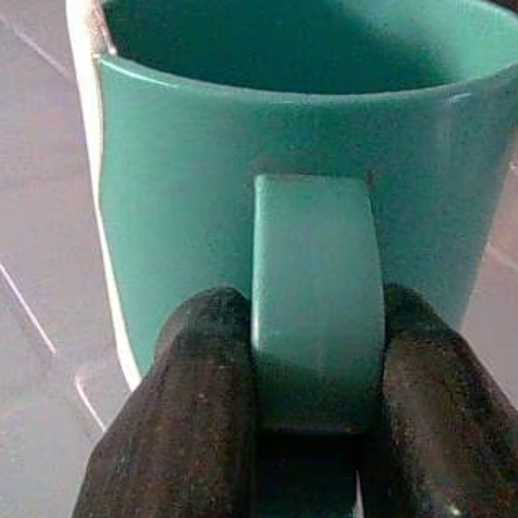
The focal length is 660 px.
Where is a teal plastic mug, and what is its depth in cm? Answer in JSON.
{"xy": [304, 131], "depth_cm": 8.9}
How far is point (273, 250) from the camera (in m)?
0.080
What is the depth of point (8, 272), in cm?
24.6
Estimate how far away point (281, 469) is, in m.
0.079
